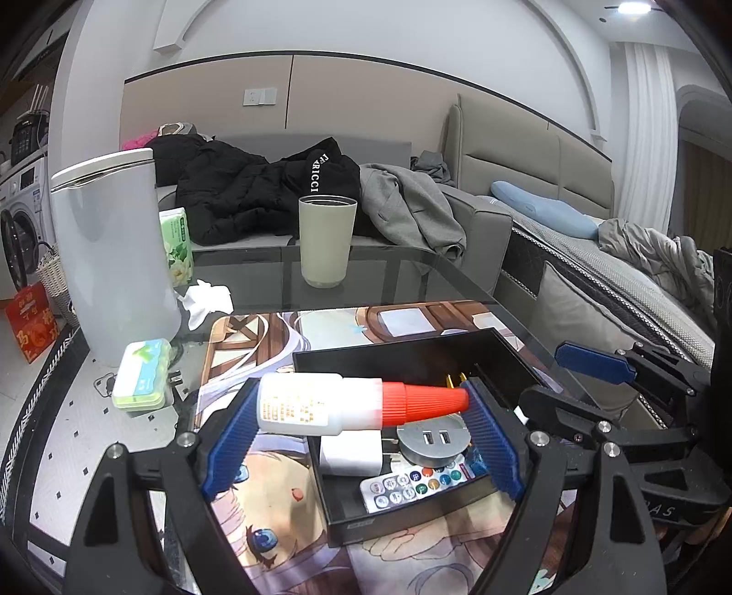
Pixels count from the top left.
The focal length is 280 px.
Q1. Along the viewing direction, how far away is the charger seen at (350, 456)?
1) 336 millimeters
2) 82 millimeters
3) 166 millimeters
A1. 3

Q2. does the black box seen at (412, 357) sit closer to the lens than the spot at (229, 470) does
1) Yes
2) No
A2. 2

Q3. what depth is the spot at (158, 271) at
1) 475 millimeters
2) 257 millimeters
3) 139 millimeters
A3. 2

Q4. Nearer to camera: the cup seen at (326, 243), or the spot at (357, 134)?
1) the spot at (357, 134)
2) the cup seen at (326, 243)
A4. 2

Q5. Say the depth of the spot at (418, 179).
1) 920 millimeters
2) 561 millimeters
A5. 1

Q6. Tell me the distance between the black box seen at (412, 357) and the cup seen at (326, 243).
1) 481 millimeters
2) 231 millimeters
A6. 2

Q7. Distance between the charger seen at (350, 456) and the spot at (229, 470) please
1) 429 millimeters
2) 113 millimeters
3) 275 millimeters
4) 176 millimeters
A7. 2

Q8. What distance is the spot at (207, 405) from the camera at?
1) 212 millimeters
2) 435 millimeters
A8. 1

